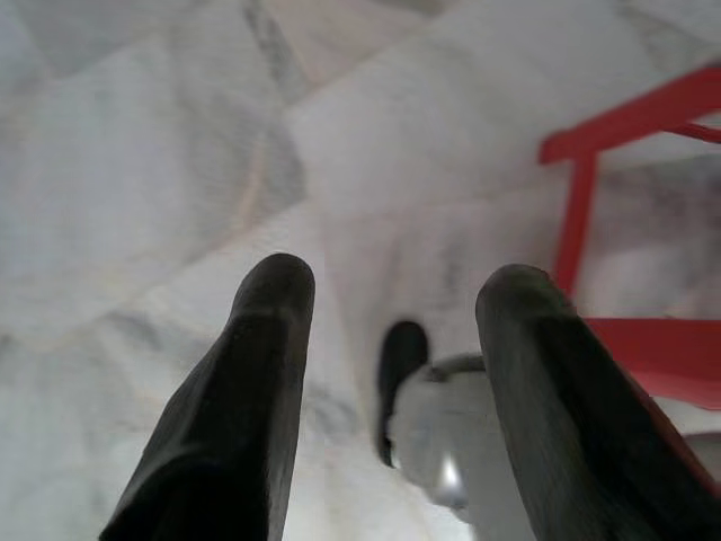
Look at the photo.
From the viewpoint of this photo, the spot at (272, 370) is 0.063 meters away.
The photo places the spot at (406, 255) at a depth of 0.654 meters.
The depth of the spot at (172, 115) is 0.669 meters.
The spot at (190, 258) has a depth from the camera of 0.656 meters.
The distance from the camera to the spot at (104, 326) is 0.655 meters.
